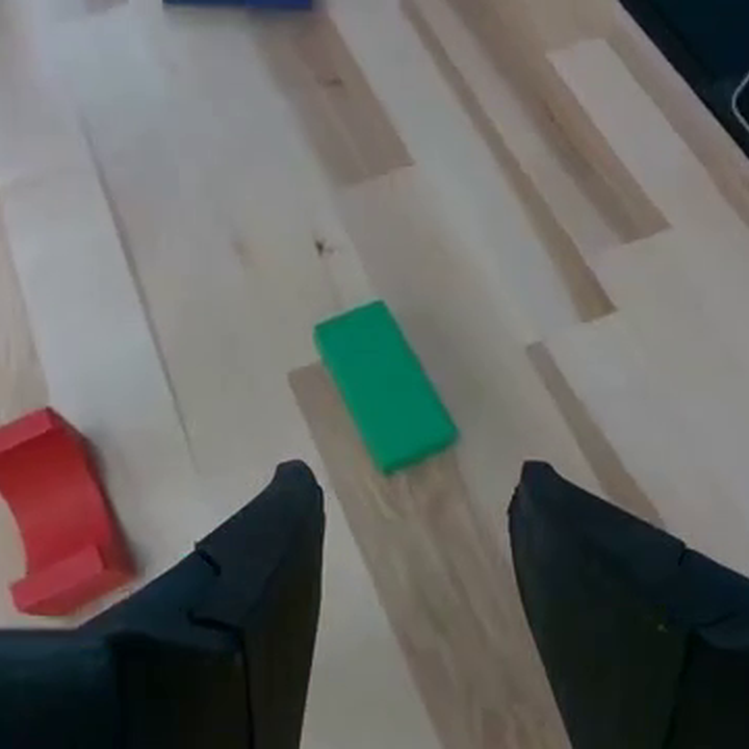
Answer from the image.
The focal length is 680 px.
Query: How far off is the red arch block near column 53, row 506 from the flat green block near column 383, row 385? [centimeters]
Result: About 12.1 centimeters.
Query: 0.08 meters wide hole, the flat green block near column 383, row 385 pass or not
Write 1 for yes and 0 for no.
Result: 1
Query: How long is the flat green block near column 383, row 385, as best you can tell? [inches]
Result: Roughly 2.5 inches at its longest.
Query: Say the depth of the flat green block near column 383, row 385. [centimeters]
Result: Somewhere near 24.5 centimeters.
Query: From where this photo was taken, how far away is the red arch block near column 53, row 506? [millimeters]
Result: I'd estimate 228 millimeters.
